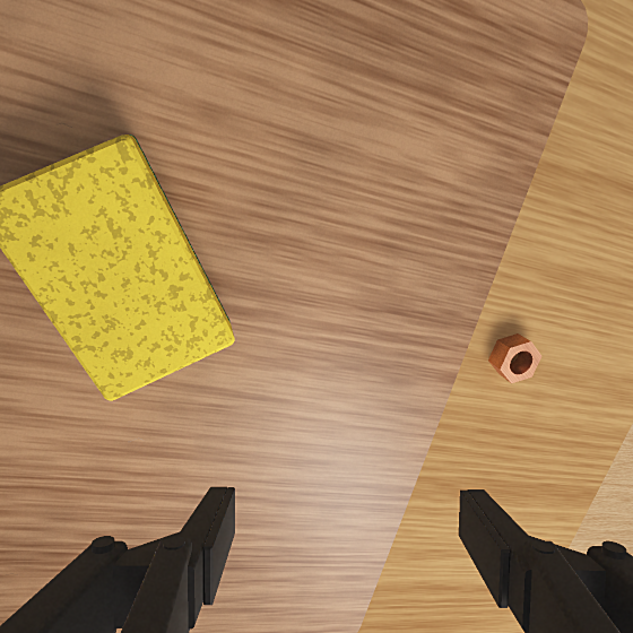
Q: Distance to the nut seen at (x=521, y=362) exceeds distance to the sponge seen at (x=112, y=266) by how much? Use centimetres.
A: 10.4 cm
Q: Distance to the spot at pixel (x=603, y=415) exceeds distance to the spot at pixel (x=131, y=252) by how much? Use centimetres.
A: 14.8 cm
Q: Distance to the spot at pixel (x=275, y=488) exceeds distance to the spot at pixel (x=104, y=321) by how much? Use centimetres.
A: 8.9 cm
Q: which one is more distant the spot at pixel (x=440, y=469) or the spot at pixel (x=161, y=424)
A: the spot at pixel (x=440, y=469)
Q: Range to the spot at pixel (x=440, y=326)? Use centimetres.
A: 29.9 cm
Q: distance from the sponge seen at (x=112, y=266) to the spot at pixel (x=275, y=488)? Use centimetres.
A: 17.3 cm
